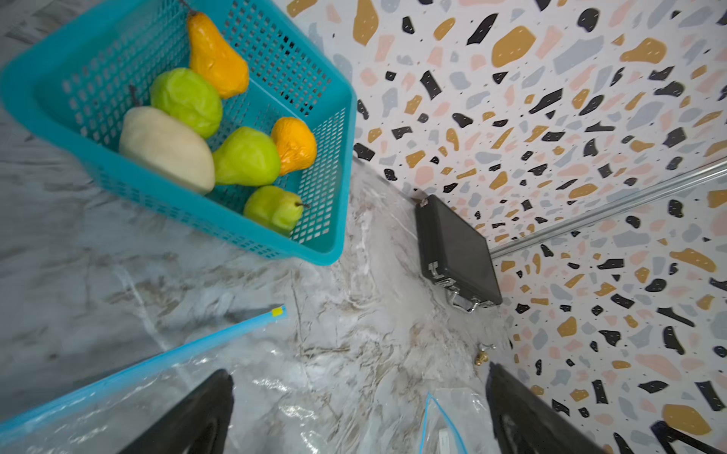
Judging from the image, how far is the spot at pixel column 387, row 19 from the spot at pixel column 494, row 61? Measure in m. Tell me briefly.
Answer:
0.20 m
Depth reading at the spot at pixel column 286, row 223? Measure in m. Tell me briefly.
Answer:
0.30 m, roughly.
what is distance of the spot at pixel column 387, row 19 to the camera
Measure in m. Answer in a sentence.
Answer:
It's 0.40 m away.
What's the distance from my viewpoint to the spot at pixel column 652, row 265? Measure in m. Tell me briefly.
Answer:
0.68 m.
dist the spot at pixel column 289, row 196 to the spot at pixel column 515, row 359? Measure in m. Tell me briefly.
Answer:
Looks like 0.89 m.
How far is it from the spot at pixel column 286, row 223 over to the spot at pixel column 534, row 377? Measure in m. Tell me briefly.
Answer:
Just about 0.88 m.
